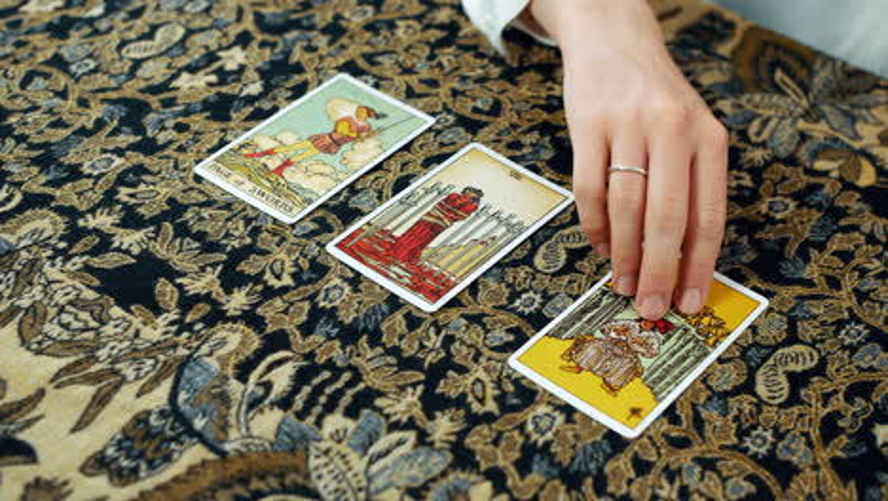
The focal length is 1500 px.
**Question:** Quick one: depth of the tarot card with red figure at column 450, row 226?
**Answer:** About 0.793 m.

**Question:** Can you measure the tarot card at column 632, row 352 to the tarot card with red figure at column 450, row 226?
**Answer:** About 0.124 m.

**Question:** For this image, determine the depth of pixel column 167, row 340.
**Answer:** About 0.741 m.

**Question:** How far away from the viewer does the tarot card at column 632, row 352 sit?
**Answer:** About 0.733 m.

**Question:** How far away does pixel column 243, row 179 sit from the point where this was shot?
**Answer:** About 0.826 m.

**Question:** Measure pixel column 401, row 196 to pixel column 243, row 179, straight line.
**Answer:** About 0.089 m.

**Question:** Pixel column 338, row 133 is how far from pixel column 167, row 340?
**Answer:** About 0.175 m.

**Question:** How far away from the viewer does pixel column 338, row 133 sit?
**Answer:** About 0.852 m.

